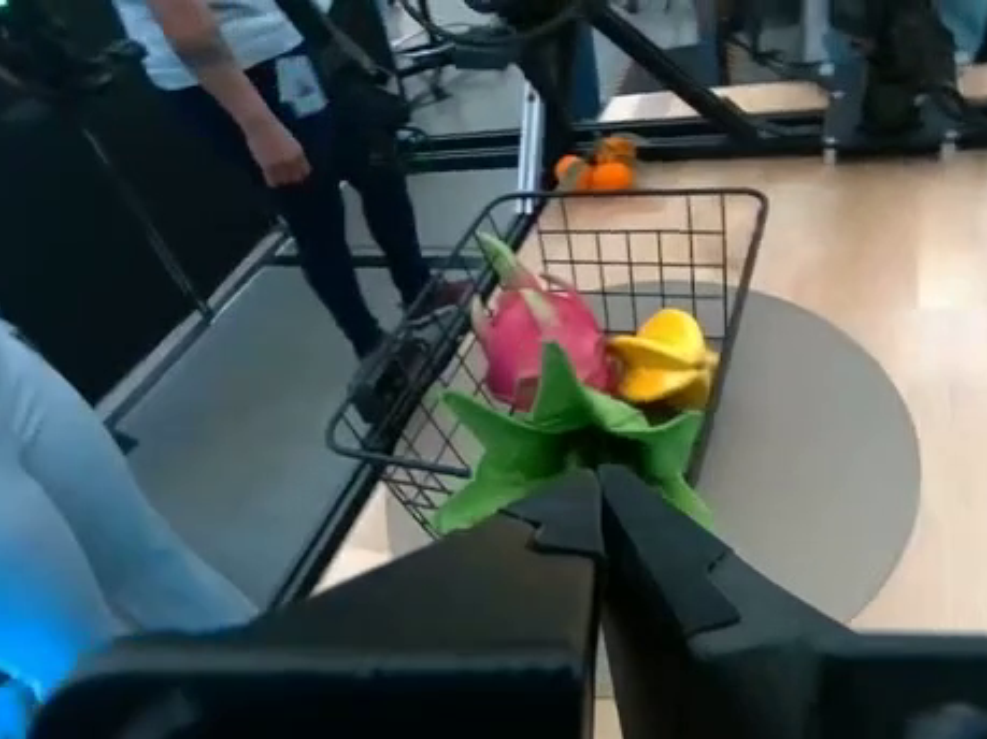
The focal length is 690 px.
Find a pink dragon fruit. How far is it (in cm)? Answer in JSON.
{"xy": [540, 314], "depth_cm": 48.7}
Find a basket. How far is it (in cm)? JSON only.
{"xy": [641, 276], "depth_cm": 66.2}
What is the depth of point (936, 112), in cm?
69.3
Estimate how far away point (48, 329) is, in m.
2.018
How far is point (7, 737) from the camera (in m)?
1.267
